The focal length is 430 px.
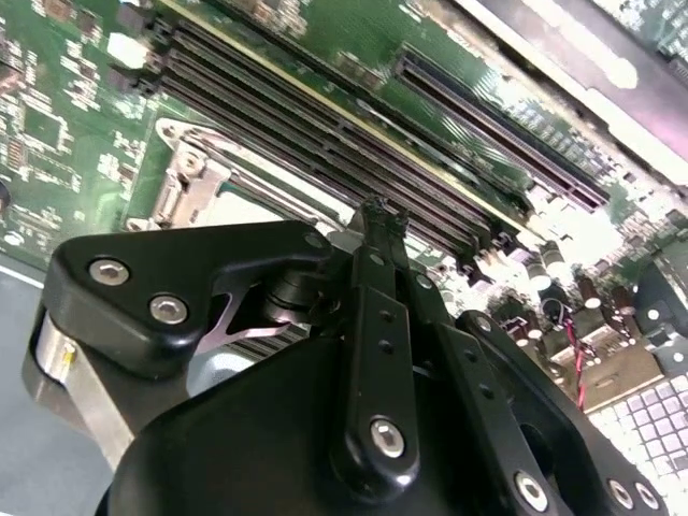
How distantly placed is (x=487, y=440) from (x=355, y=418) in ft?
0.077

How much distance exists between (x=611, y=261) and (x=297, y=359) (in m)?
0.157

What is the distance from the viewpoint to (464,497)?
2.63 inches

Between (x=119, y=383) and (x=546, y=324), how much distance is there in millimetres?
189

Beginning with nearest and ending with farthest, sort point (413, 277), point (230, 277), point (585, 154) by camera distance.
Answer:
point (230, 277)
point (413, 277)
point (585, 154)

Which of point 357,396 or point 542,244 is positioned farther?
point 542,244

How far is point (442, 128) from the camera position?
14.9 centimetres

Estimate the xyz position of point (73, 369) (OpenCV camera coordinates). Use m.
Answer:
(-0.046, 0.019, 0.072)

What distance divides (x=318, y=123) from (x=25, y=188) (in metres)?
0.139

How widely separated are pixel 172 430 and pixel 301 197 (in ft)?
0.407

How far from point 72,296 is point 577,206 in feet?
0.542

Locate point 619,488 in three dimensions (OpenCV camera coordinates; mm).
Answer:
(50, 42, 76)

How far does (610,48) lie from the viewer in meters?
0.067

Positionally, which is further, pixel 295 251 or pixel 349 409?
pixel 295 251

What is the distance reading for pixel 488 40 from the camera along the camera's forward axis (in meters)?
0.068

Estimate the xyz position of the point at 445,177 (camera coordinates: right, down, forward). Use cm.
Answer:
(3.7, -2.8, 15.5)

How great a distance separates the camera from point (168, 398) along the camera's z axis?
69mm

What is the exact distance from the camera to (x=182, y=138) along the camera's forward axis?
159mm

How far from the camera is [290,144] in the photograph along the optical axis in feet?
0.513

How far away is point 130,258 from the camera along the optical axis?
3.04 inches

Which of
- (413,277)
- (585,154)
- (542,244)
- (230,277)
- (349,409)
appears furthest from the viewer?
(542,244)

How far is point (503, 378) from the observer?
0.103 m

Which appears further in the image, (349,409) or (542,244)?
(542,244)
